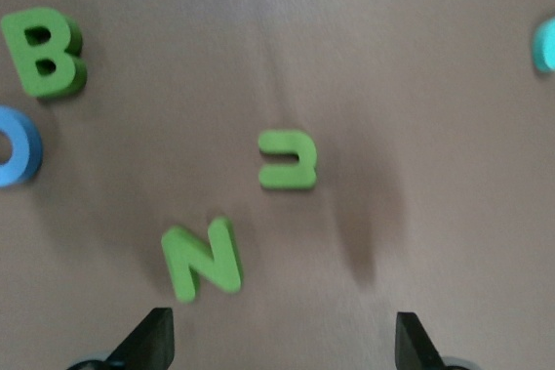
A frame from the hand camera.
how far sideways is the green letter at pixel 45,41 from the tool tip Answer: Left: 9.7cm
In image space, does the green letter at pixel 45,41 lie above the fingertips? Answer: Yes
